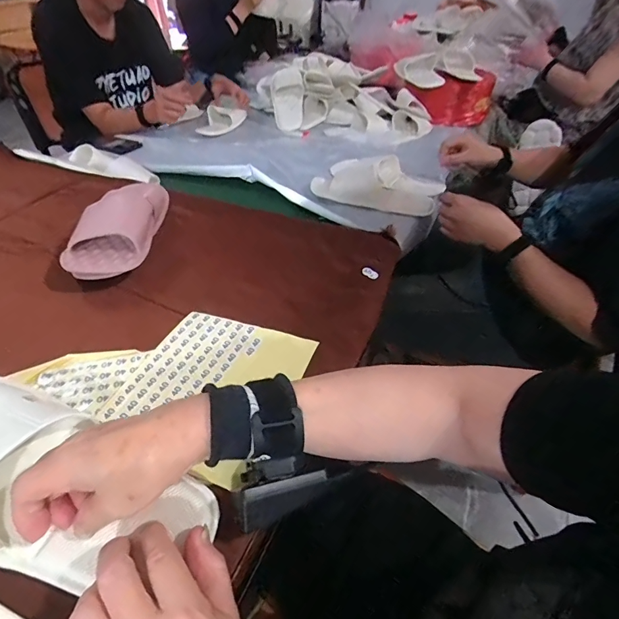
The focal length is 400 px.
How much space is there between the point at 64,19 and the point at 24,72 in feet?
0.90

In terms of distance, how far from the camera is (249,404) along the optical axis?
10.54 inches

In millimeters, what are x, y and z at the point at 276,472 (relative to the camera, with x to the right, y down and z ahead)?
(-23, 117, 285)

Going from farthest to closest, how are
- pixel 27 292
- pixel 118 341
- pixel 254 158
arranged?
1. pixel 254 158
2. pixel 27 292
3. pixel 118 341

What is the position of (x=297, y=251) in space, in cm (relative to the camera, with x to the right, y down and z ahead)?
(-1.7, -8.1, 55.3)

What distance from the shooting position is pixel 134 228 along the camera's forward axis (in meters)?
0.51

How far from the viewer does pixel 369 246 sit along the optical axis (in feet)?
1.84

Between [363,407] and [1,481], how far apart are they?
0.908ft

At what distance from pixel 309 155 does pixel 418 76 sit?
57.1 cm

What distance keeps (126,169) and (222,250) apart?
0.46m

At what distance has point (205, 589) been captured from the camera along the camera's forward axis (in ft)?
0.79

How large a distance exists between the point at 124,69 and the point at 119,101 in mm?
115

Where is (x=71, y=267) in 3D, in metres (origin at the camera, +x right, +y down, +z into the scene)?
(-0.290, -0.052, 0.482)

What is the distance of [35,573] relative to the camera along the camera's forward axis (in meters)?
0.27

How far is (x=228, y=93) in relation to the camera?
1.41 m

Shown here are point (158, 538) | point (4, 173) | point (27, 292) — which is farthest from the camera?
point (4, 173)

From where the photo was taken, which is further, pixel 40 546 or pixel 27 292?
pixel 27 292

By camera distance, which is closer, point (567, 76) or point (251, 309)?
point (251, 309)

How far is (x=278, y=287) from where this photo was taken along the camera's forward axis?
0.50m

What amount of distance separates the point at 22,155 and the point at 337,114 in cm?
95.7

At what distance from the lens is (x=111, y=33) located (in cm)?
136.5

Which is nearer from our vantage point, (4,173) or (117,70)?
(4,173)

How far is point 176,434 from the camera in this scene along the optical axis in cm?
24.9
